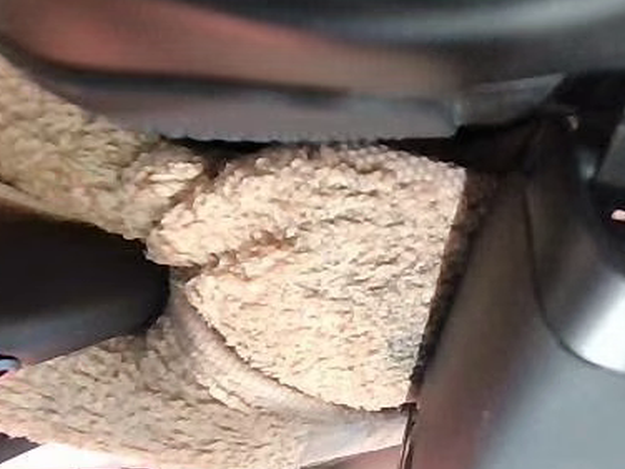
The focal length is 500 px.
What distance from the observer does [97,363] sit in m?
0.100

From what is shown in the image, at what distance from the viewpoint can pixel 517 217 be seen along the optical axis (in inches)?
2.62

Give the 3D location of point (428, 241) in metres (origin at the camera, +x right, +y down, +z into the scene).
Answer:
(0.018, 0.001, 0.079)

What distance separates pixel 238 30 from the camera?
53 mm

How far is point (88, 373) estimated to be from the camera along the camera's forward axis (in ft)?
0.328

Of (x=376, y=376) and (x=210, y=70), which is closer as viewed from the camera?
(x=210, y=70)

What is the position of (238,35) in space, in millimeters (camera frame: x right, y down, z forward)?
(-7, -19, 53)

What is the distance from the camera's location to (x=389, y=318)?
0.082m

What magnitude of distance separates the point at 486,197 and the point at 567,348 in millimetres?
30

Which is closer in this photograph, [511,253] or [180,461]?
[511,253]

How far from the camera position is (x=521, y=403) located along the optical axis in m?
0.064

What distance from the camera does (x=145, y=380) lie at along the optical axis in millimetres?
98

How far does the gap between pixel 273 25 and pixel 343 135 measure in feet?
0.064

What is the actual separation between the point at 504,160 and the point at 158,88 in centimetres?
4.8

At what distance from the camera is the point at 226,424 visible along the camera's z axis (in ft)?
0.324
